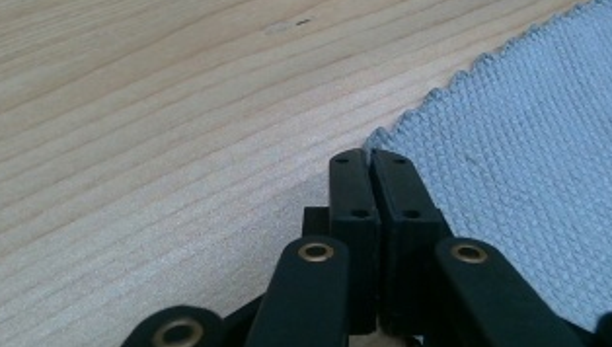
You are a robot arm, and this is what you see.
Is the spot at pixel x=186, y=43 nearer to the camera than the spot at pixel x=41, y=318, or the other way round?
Should be the spot at pixel x=41, y=318.

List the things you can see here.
Black gripper, blue cloth, wooden surface

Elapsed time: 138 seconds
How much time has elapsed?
The elapsed time is 138 seconds.

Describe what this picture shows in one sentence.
A black robotic gripper with its fingers closed is at the edge of a light blue textured cloth on a pale wooden surface.

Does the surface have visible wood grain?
Yes, it does.

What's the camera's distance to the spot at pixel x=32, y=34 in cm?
It's 14.0 cm away.

